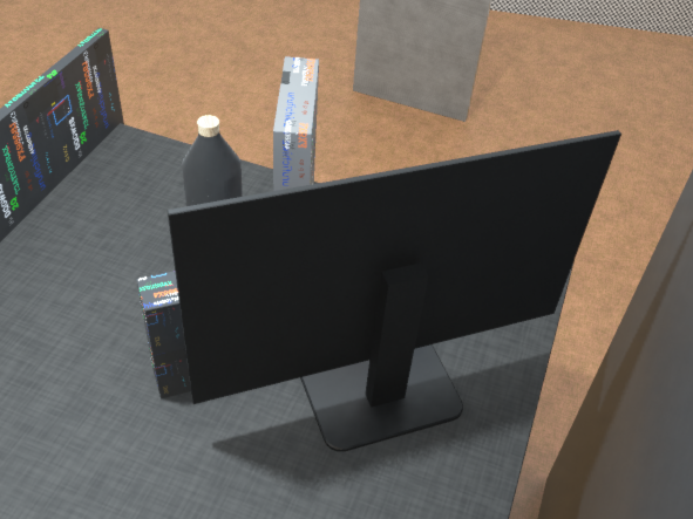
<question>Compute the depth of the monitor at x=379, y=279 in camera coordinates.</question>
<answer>104.2 centimetres.</answer>
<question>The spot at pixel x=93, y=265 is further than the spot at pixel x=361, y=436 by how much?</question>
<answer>21.6 centimetres.</answer>
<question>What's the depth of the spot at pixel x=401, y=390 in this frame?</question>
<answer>120.3 centimetres.</answer>
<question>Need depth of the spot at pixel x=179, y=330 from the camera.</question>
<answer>111.6 centimetres.</answer>
